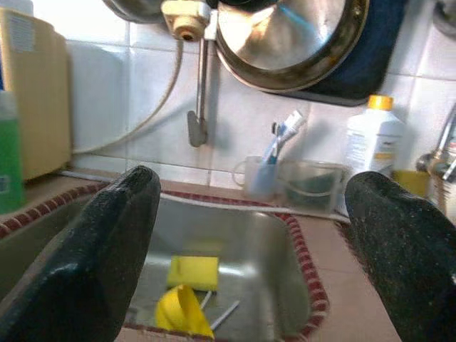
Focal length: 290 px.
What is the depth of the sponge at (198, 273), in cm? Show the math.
Actual size ~ 9.3 cm
Edges: (168, 272), (217, 274)
Size in pixels = sqrt((217 - 168)**2 + (274 - 272)**2) = 49 px
Distance = focal length * actual size / size in pixels = 290 * 9.3 / 49 = 55.0 cm
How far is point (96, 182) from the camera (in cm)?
57.9
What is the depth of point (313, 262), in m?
0.381
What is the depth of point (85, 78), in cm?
60.8
